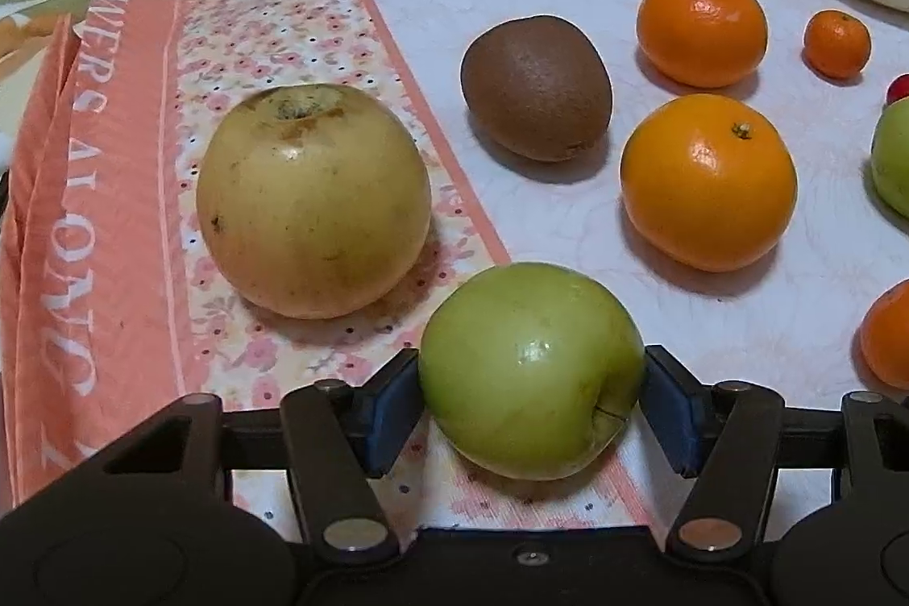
### To move the yellow apple at (311, 200) to the centre of the picture, should it be slid right or left?
Right

### Tap the yellow apple at (311, 200) on its side farthest from the small mandarin at (839, 42). Does it scoot right or left as the camera sees it?
Right

### Would the kiwi need a longer hook than the green apple at (533, 364) to pull it in to the camera?
Yes

### If the robot must push one through a tight opening, which is the riskier choice, the small mandarin at (839, 42) or the yellow apple at (311, 200)?
The yellow apple

### From the camera's view, to catch the green apple at (533, 364) before it topples sideways into the small mandarin at (839, 42), put the support on its left or right side?
Right

### Reading the picture as a north-up map, is the kiwi further south than the green apple at (533, 364)?
No

